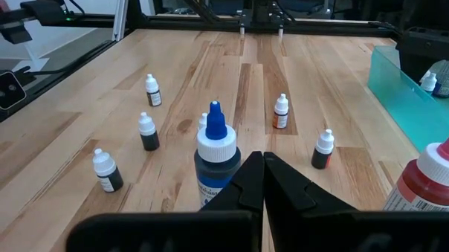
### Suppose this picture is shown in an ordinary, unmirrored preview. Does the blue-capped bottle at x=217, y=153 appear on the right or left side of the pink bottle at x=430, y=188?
left

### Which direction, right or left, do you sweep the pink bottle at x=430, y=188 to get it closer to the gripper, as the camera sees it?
left

